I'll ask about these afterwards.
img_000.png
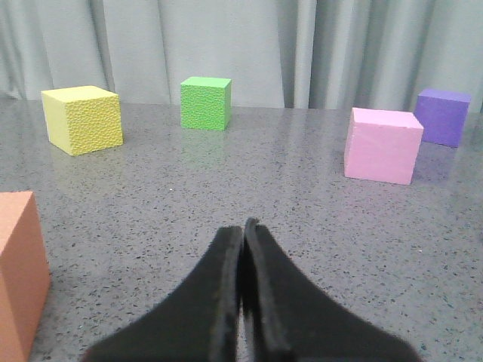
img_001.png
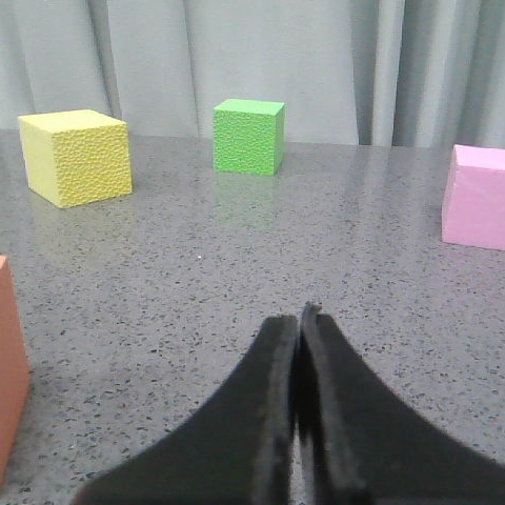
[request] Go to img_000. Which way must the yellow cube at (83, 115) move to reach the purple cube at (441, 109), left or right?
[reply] right
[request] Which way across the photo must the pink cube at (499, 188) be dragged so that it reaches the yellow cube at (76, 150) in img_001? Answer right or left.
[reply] left
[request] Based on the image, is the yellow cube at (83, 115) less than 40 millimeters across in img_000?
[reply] no
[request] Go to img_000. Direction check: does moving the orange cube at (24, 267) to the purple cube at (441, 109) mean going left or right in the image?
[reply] right
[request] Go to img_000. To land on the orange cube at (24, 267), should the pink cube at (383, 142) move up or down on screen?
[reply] down
